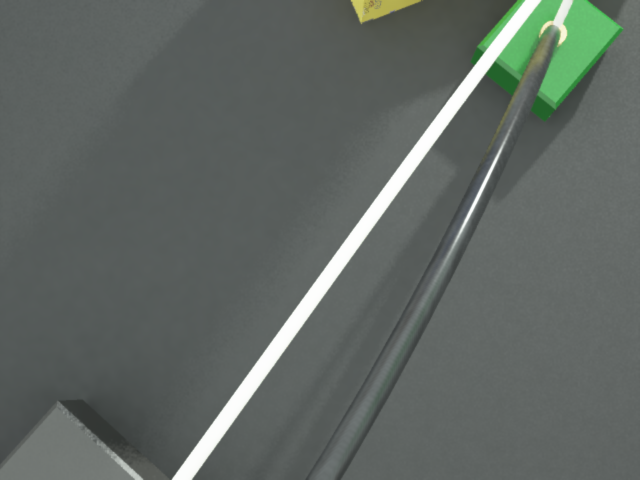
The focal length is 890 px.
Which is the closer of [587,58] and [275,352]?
[275,352]

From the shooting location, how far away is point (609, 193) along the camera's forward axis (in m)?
0.468

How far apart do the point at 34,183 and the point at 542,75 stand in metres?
0.266

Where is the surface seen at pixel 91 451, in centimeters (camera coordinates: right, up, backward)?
(-10.3, -9.6, -40.1)

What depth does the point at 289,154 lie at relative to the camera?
472mm

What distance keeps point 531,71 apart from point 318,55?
0.144 m

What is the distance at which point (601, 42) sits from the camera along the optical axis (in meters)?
0.455

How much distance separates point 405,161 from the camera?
0.995ft

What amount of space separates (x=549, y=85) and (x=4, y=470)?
32.1cm

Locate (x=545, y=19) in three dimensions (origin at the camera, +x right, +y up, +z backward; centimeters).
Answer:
(11.6, 11.4, -45.7)

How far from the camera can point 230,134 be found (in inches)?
18.65

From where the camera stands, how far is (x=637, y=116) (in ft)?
1.558

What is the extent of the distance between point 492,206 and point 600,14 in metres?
0.113

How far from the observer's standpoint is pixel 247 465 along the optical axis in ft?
1.461

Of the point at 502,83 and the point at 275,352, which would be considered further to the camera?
the point at 502,83

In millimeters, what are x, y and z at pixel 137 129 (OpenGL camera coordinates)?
(-98, 59, -474)

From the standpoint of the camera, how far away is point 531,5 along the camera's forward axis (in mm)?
349

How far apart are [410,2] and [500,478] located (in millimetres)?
254

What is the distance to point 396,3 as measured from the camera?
47.5 centimetres

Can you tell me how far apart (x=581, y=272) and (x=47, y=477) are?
0.281 m
